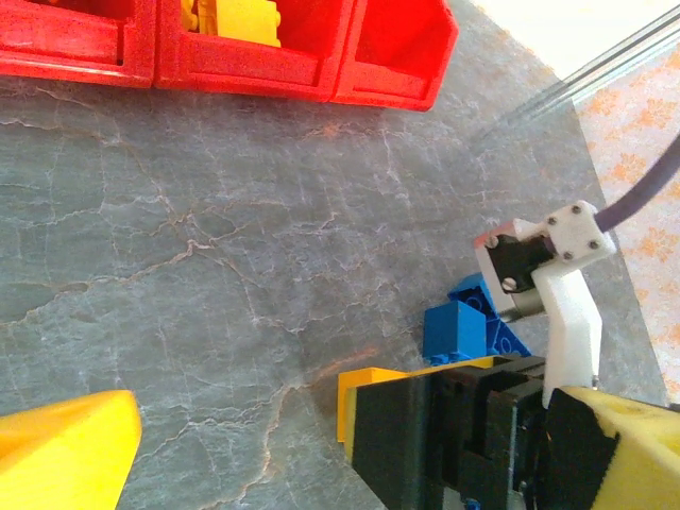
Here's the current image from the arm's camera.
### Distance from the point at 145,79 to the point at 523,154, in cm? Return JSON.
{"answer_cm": 47.2}

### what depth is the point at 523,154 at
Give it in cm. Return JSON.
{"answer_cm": 53.4}

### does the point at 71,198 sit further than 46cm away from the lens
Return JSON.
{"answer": false}

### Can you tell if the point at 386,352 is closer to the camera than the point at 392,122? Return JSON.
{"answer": true}

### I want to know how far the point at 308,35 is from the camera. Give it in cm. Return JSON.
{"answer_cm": 28.0}

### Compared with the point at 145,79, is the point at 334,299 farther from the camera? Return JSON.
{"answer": true}

